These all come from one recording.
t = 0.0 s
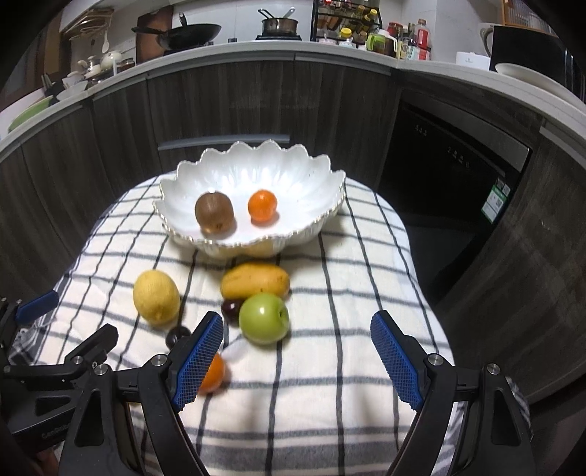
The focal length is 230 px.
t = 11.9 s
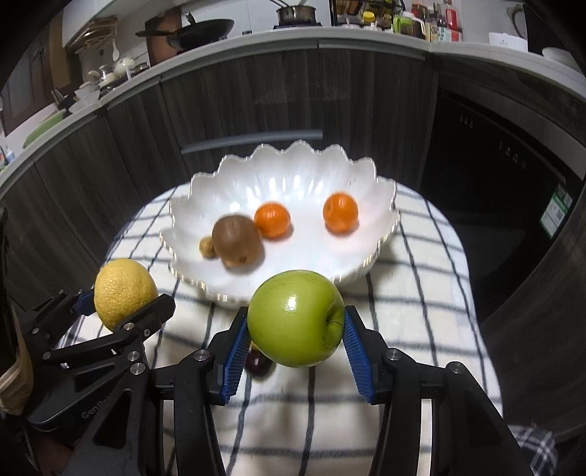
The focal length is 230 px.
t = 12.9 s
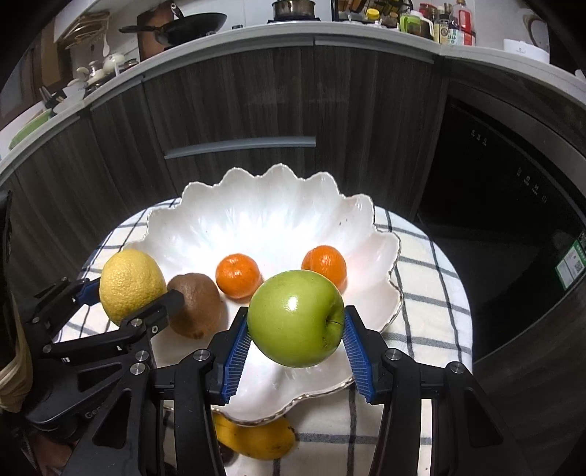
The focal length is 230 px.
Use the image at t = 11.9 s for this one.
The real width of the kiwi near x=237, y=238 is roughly 54 millimeters.
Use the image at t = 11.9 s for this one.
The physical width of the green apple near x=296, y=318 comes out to 45 millimeters.
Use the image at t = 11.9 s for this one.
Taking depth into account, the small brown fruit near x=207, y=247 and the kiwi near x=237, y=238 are 49 millimeters apart.
